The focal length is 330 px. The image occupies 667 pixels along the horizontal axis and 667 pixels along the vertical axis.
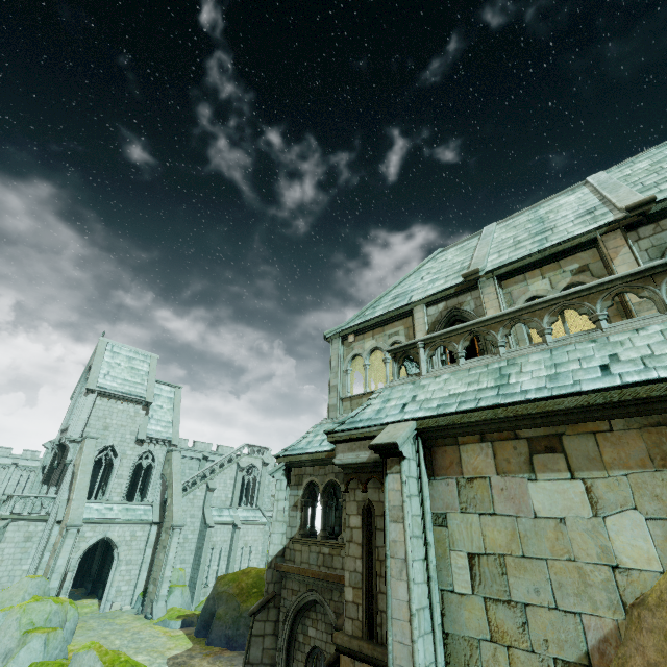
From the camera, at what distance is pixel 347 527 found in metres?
7.97

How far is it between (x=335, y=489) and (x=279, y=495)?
290cm

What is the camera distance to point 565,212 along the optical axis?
1256 cm

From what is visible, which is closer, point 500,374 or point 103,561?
point 500,374

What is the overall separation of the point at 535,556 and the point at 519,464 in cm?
140

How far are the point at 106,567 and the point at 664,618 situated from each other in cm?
4056

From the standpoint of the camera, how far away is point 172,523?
26.0 metres

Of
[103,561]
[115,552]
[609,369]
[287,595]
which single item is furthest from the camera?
[103,561]

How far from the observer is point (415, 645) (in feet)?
17.8

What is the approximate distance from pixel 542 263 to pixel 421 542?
8.85 metres

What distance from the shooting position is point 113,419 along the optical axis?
1152 inches

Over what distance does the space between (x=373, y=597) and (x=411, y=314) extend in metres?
9.15

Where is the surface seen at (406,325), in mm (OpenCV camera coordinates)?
(2909, -309, 13203)

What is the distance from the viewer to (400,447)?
6750 millimetres

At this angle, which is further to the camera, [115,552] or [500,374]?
[115,552]

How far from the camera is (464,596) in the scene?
231 inches

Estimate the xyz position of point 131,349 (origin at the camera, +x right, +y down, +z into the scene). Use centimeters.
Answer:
(-2043, 164, 3378)

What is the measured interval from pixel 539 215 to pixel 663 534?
513 inches

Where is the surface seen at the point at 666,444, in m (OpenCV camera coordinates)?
(4.88, 1.63, 4.89)

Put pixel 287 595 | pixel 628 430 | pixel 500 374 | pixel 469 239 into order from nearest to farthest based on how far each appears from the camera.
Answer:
pixel 628 430 → pixel 500 374 → pixel 287 595 → pixel 469 239

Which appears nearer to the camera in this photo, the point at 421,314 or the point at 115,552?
the point at 421,314

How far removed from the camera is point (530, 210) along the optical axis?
15758 millimetres

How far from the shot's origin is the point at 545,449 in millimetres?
5859
